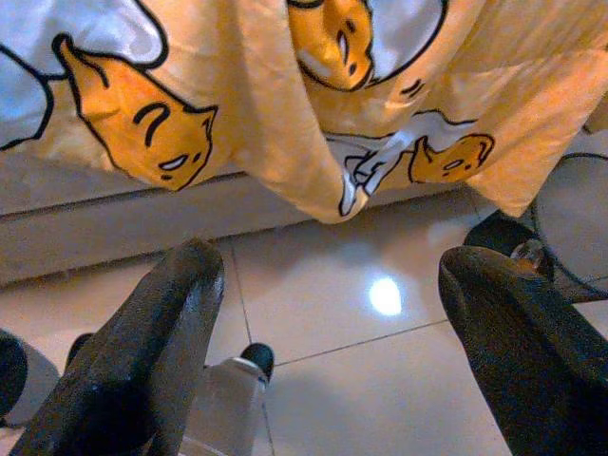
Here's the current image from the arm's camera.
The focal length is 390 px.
**Determine the distance from the surface at (94,43) to the surface at (252,273).**
51 cm

**Please tell me the depth of the surface at (94,43) as seen from the camera.**
27 cm

**Camera-to-surface at (204,315) range?**
9 cm

**What's the depth to the surface at (252,273)?**
73 cm

**How distant is the surface at (469,146) from the surface at (64,97)?**
48 cm

**What is the distance between the camera and the surface at (527,182)?**
53 cm

**Estimate the distance that separates the surface at (527,182) and the surface at (309,134).**
35 cm

